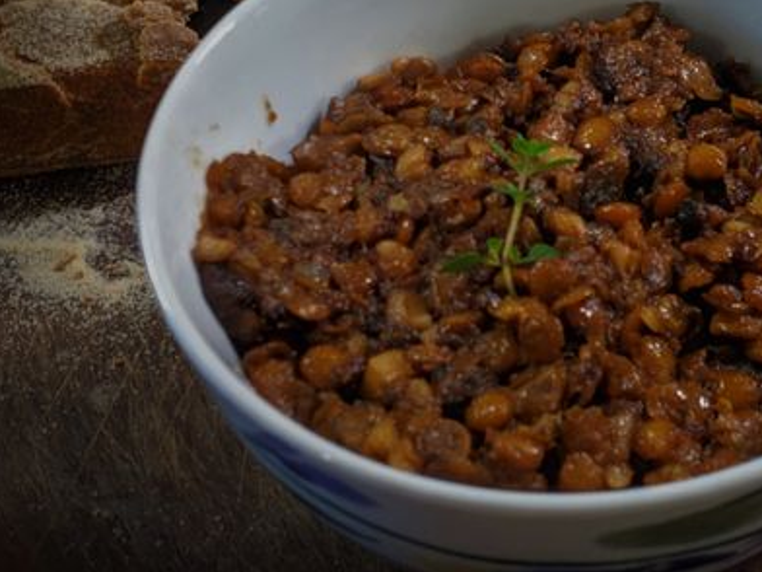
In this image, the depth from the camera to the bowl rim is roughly 286 millimeters.
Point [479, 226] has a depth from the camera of 346 millimeters.
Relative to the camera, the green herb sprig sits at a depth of 339 millimeters.
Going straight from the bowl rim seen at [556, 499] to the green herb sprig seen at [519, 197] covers 69 millimeters.
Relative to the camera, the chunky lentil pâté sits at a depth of 327 millimeters.
